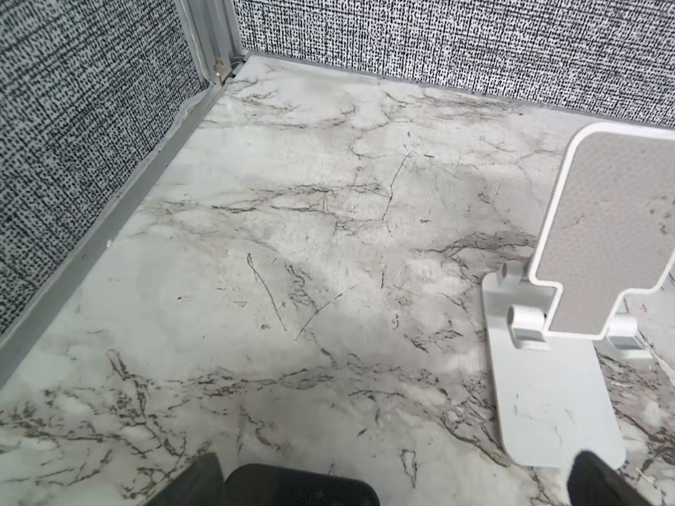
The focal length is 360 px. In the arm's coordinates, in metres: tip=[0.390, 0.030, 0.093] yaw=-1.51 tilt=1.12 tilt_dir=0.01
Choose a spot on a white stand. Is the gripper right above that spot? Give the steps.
White stand: at (624, 218)
Going straight down, the gripper lands at: (372, 501)
Error right in the picture ≈ 0.099 m
Error up in the picture ≈ 0.090 m
Picture right, in the arm's axes = (cos(yaw), sin(yaw)) = (cos(-1.51), sin(-1.51)) = (0.061, -0.998)
Picture up, in the arm's axes = (-sin(yaw), cos(yaw)) = (0.998, 0.061)
Move = error right · picture right + error up · picture up = 0.099 · (0.061, -0.998) + 0.090 · (0.998, 0.061) = (0.096, -0.093) m
Target = tip + move = (0.390, 0.030) + (0.096, -0.093) = (0.486, -0.063) m
Distance to move = √(0.096² + (-0.093)²) = 0.134 m
Lined up (within 0.02 m)? 0.134 ≥ 0.02, so no
